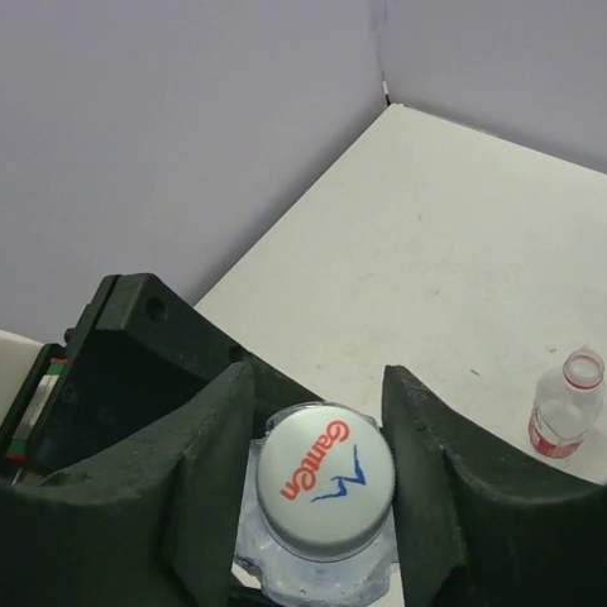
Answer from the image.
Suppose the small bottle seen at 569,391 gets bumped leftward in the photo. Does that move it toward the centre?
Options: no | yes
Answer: yes
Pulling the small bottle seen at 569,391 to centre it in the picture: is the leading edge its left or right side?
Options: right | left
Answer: left
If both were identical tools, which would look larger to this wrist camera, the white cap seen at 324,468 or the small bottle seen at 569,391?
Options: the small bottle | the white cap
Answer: the white cap
